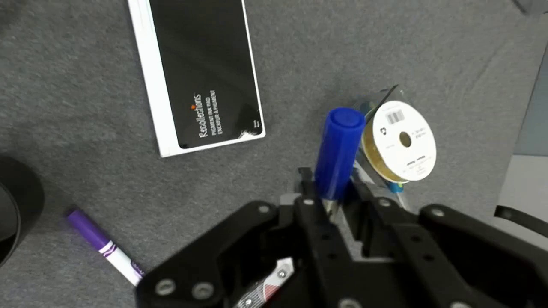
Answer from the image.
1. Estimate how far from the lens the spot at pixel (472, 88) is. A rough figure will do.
57 cm.
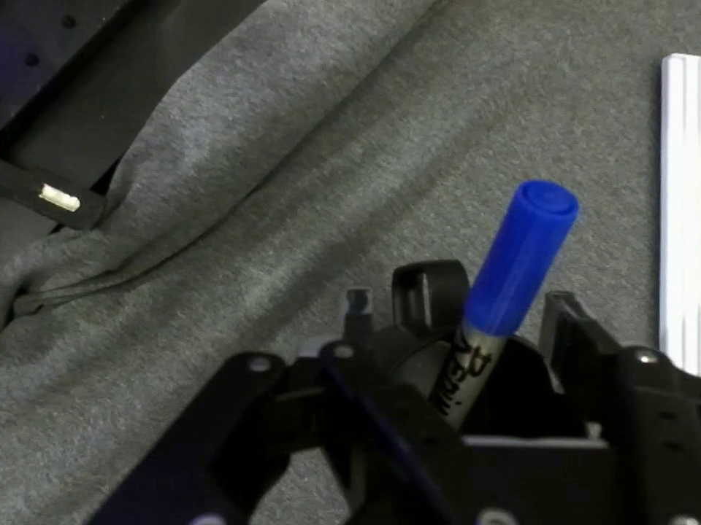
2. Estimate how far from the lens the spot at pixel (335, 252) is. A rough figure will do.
28 cm.
